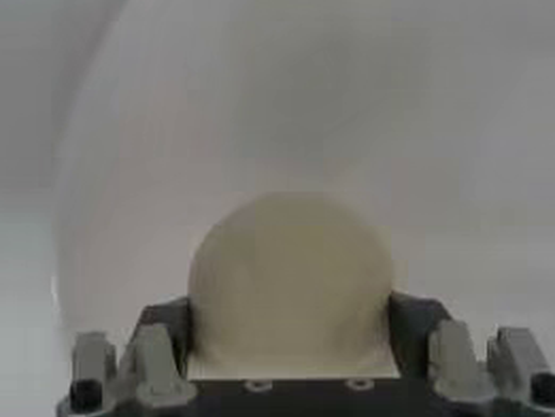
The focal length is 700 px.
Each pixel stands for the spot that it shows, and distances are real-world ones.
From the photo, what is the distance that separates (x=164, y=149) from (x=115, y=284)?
0.178 feet

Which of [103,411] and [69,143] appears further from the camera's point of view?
[69,143]

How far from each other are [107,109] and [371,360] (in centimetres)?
12.6

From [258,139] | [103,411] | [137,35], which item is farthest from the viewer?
[258,139]

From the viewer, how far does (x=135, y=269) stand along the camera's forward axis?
269 millimetres

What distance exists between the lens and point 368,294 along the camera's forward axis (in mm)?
216

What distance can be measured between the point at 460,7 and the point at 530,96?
1.79 inches

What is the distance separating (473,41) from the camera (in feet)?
0.883

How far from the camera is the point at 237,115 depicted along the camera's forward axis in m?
0.266

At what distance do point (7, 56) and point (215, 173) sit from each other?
92 millimetres

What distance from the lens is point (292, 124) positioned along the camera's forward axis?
0.270 m

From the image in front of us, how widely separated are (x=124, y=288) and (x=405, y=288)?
4.35 inches

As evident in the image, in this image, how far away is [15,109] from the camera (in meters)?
0.267

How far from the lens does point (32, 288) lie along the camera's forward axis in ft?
0.908

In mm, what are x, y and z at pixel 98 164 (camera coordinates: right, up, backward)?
(-66, 16, -255)

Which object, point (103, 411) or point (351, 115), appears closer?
point (103, 411)

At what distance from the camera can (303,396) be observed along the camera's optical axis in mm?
160

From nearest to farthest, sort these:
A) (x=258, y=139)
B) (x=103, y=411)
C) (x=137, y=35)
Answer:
(x=103, y=411) < (x=137, y=35) < (x=258, y=139)

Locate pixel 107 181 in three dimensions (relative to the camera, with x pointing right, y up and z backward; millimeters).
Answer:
(-63, 10, -258)

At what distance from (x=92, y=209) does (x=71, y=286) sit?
30 millimetres

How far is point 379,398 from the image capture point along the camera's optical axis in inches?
6.28

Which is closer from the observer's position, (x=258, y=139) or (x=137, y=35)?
(x=137, y=35)

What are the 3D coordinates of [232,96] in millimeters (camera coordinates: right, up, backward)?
(-17, 42, -263)
